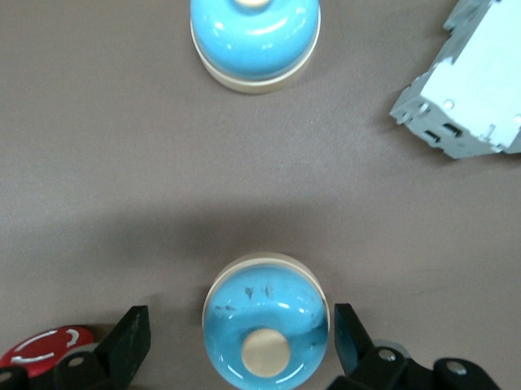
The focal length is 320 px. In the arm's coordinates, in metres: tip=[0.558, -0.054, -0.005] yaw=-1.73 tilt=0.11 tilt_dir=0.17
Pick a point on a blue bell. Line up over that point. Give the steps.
Blue bell: pixel (267, 321)
Where the gripper would land: (241, 310)
Offset right in the image ≈ 0.013 m
Offset up in the image ≈ 0.007 m, ignoring height (the point only appears below the landing spot because of the viewpoint)
Image right, in the arm's axes = (cos(yaw), sin(yaw)) = (cos(-1.73), sin(-1.73)) = (-0.159, -0.987)
Image up, in the arm's axes = (-sin(yaw), cos(yaw)) = (0.987, -0.159)
Move = offset right × image right + offset up × image up = 0.013 × (-0.159, -0.987) + 0.007 × (0.987, -0.159) = (0.005, -0.014) m
Goal = tip + move = (0.558, -0.054) + (0.005, -0.014) = (0.563, -0.068) m
Length of the move = √(0.005² + (-0.014)²) = 0.015 m
Lined up before the move (within 0.02 m)? 0.015 < 0.02, so yes
